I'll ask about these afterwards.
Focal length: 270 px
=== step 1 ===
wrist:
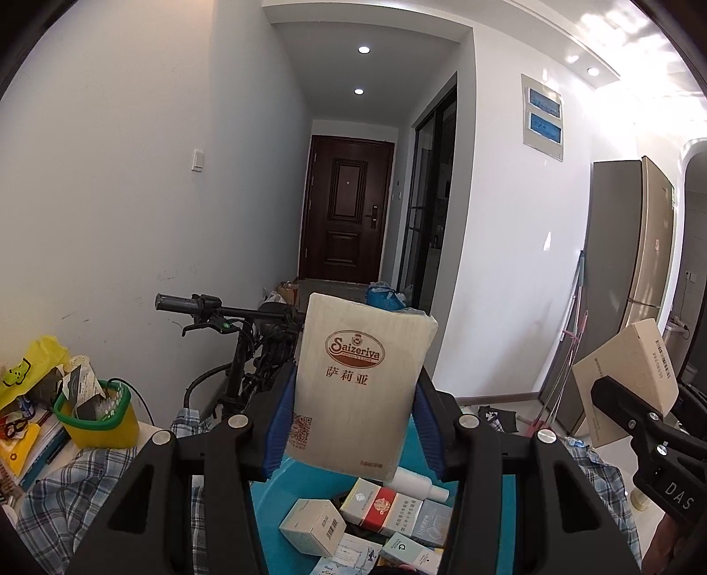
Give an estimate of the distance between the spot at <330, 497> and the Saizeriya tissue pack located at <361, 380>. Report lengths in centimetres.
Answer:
27
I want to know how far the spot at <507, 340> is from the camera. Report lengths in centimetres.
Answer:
149
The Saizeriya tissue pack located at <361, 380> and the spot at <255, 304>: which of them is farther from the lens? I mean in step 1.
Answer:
spot at <255, 304>
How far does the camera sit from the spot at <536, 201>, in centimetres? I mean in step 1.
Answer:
122
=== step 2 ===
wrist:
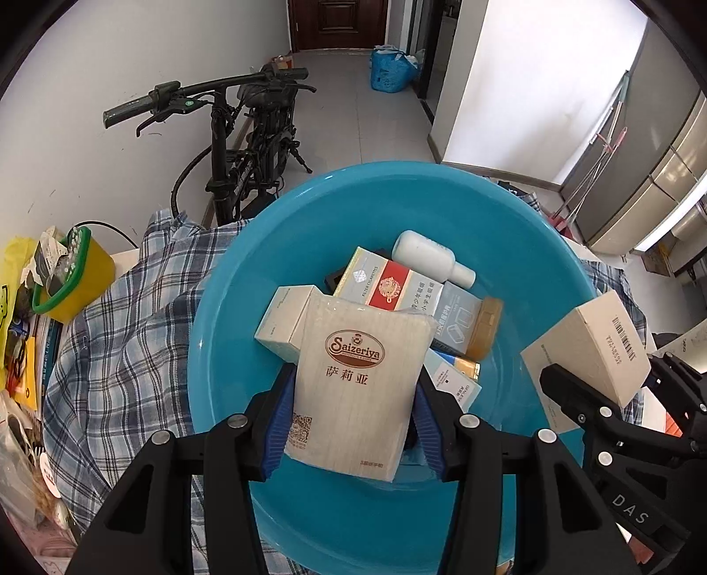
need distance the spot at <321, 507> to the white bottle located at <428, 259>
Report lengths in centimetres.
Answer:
23
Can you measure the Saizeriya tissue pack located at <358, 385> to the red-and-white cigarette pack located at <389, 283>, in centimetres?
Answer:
14
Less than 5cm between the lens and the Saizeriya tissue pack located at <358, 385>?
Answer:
No.
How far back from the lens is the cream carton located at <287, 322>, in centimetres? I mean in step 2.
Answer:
20
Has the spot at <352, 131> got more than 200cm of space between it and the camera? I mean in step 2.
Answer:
No.
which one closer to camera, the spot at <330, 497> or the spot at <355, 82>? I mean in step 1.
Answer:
spot at <330, 497>
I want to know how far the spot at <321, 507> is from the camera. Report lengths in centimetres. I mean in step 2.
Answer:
15
